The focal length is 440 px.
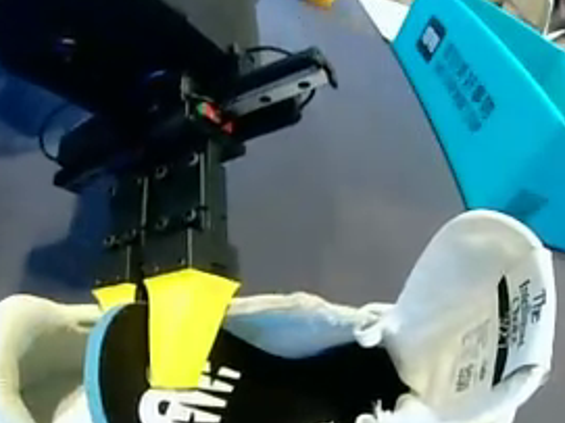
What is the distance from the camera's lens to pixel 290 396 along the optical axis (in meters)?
0.165

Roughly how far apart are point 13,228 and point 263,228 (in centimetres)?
17.4

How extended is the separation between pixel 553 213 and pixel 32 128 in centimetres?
49.2

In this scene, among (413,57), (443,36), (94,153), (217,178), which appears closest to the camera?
(217,178)

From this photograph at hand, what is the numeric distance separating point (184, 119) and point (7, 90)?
30.1 centimetres

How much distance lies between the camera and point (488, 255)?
12.4 cm

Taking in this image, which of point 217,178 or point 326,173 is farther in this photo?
point 326,173

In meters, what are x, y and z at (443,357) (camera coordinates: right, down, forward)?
(0.057, 0.048, 0.140)

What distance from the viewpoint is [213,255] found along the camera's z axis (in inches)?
5.44

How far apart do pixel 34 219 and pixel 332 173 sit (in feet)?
0.792

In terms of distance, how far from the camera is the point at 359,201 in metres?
0.369

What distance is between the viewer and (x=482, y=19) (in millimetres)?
606

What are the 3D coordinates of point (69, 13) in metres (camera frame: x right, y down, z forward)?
(-0.064, -0.067, 0.119)

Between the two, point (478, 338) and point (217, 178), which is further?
point (217, 178)

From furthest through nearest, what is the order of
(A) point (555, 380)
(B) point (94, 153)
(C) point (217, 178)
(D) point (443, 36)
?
(D) point (443, 36)
(A) point (555, 380)
(B) point (94, 153)
(C) point (217, 178)

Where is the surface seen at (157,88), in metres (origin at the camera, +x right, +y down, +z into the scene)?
(-0.044, -0.047, 0.154)

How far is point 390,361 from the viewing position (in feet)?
0.540

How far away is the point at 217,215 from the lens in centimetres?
14.6

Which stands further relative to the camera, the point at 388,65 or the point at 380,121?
the point at 388,65

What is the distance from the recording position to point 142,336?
0.132 m

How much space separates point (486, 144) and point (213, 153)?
13.60 inches

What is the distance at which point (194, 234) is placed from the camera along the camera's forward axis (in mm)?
137

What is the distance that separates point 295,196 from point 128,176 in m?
0.193
